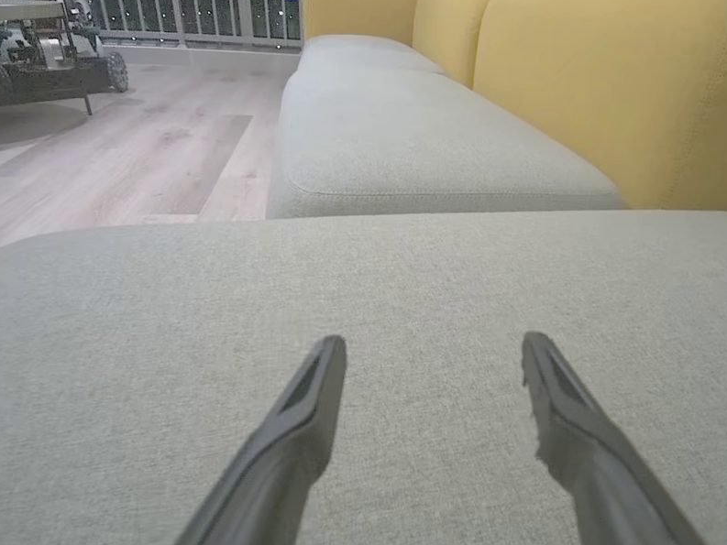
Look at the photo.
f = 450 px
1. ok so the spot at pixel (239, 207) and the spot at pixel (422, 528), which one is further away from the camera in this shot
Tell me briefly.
The spot at pixel (239, 207) lies farther out.
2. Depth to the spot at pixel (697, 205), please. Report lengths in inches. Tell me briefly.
Roughly 25.6 inches from the viewpoint.
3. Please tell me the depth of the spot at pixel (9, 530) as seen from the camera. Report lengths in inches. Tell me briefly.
Close to 7.7 inches.
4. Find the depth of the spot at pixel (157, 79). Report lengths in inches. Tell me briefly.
The camera is 118.2 inches from the spot at pixel (157, 79).
